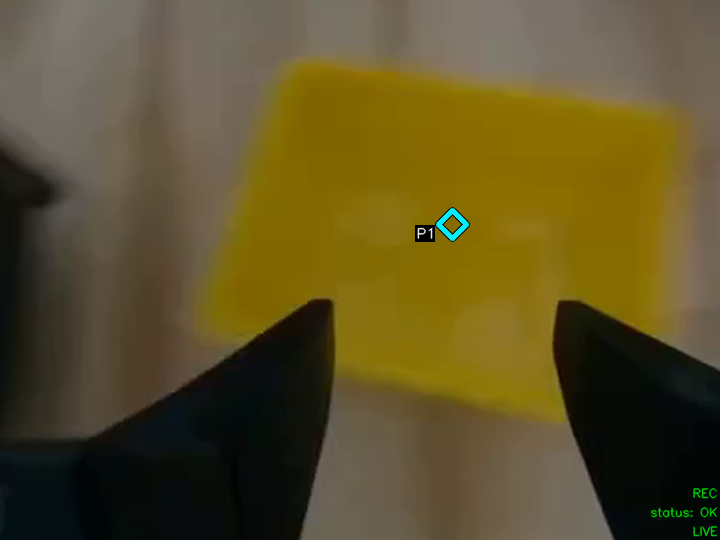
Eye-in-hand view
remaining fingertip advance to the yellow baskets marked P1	17.5 centimetres
